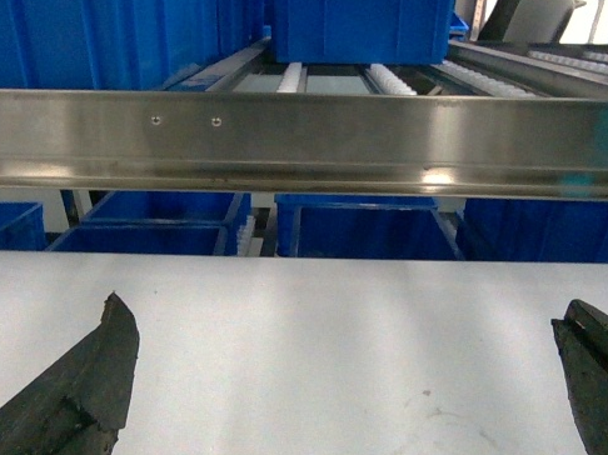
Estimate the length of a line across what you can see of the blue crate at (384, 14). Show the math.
Real size ≈ 31.1 cm
Endpoints: (274, 14), (450, 14)
Size in the image = 450 − 274 = 176 px
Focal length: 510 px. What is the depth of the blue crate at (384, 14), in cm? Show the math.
Distance = focal length × real size ÷ size in the image = 510 × 31.1 ÷ 176 = 90.1 cm
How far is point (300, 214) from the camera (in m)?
1.187
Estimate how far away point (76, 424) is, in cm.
7.6
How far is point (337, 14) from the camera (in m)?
0.887
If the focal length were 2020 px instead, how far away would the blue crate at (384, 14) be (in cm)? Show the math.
Distance = focal length × real size ÷ size in the image = 2020 × 31.1 ÷ 176 = 356.9 cm
